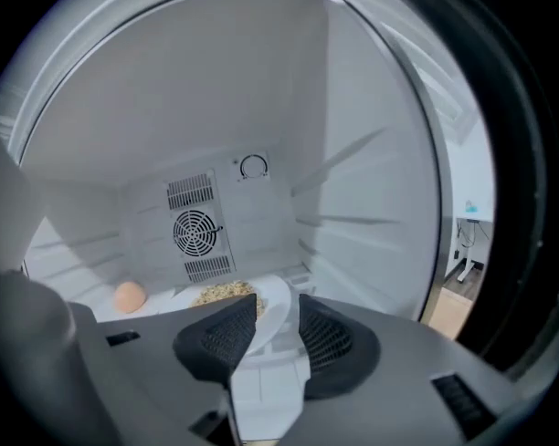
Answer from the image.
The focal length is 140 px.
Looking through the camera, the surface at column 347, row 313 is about 6.8 centimeters away.
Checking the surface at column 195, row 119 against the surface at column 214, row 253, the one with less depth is the surface at column 195, row 119.
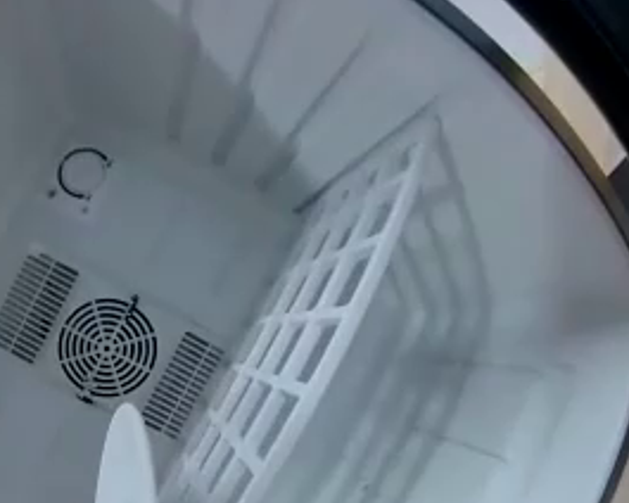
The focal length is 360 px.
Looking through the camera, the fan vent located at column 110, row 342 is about 24.0 centimeters away.
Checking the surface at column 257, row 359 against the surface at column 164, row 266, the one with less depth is the surface at column 257, row 359.
